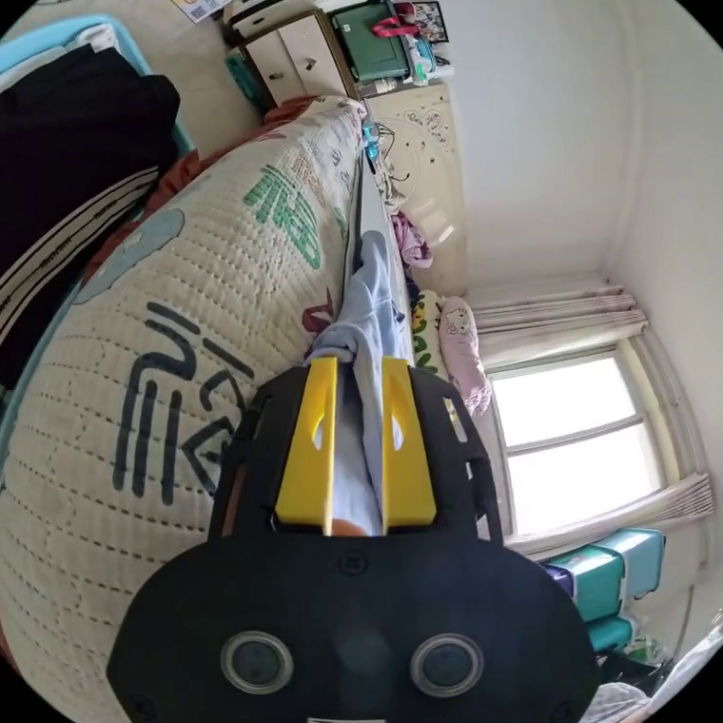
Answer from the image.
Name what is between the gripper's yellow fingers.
light blue fabric
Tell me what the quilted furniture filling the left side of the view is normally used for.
sleeping or resting
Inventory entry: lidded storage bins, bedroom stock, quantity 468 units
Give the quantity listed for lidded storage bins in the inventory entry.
468 units
How far is it from the bed at (185, 287) over to the spot at pixel (558, 178) in cm? Answer in JSON.
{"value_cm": 281}
camera to the spot at pixel (336, 122) distance pls
(in cm) Answer in JSON.
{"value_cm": 63}
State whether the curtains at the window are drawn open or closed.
drawn open
